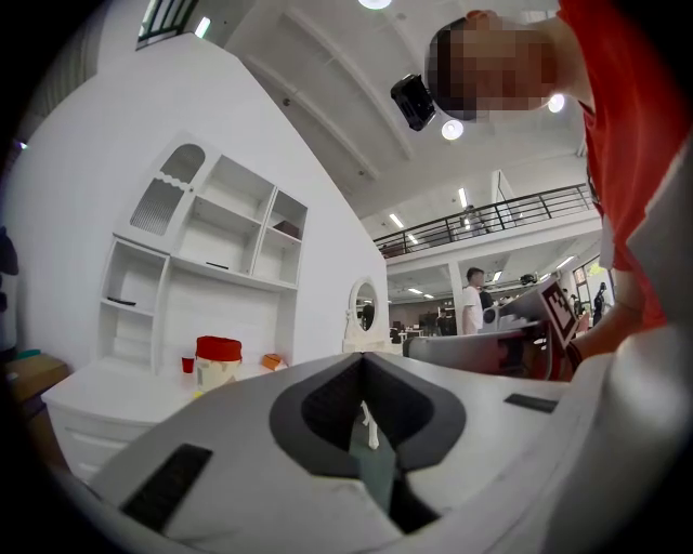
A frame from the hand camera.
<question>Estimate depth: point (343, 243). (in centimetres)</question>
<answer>185.0 centimetres</answer>
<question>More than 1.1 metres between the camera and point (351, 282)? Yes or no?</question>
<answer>yes</answer>
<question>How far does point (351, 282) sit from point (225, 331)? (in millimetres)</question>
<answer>1293 millimetres</answer>
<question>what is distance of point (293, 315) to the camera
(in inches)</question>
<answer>36.7 inches</answer>
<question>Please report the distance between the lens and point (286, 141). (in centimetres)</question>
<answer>135.4 centimetres</answer>
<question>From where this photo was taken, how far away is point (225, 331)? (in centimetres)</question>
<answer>79.4 centimetres</answer>
